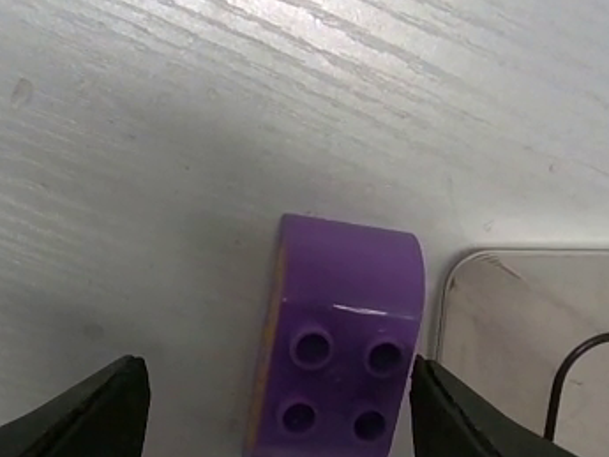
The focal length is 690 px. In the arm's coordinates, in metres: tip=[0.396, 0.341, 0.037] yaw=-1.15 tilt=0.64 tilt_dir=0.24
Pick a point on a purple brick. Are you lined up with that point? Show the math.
Purple brick: pixel (348, 288)
Going straight down, the gripper lands at: (278, 376)
Gap right in the image ≈ 0.015 m
Gap up in the image ≈ 0.019 m
Image right, in the arm's axes = (cos(yaw), sin(yaw)) = (cos(-1.15), sin(-1.15)) = (0.408, -0.913)
Image up, in the arm's axes = (-sin(yaw), cos(yaw)) = (0.913, 0.408)
Move = gap right × image right + gap up × image up = 0.015 × (0.408, -0.913) + 0.019 × (0.913, 0.408) = (0.023, -0.006) m
New position = tip + move = (0.396, 0.341) + (0.023, -0.006) = (0.419, 0.335) m
Distance to move = √(0.023² + (-0.006)²) = 0.024 m
Lined up (within 0.02 m)? 0.024 ≥ 0.02, so no
